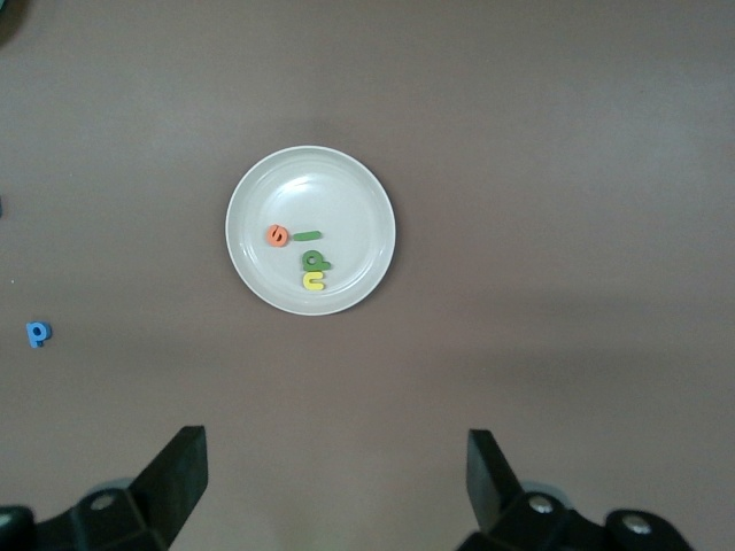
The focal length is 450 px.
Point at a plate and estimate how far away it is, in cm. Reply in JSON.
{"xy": [307, 188], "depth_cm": 52.9}
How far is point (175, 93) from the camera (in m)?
0.518
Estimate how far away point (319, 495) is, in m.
0.606
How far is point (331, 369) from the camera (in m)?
0.573
